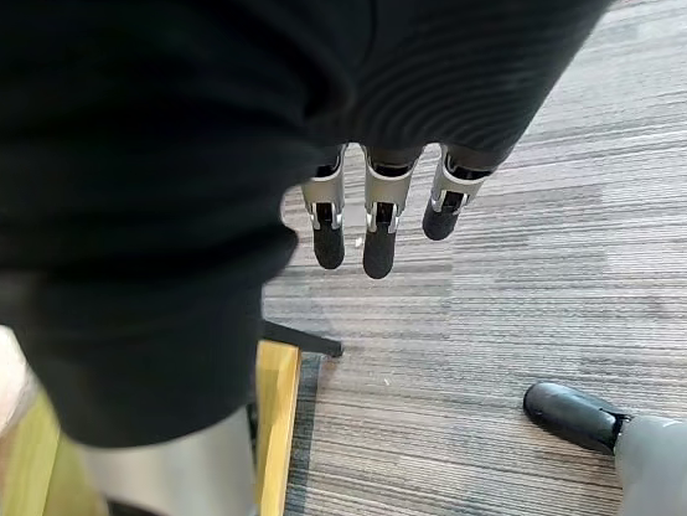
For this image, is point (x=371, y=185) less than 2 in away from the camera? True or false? False.
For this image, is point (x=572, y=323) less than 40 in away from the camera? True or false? True.
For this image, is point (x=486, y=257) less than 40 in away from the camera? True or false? True.
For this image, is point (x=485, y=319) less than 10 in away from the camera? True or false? False.
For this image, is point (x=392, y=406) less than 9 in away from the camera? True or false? False.
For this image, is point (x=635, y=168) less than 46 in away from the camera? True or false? True.
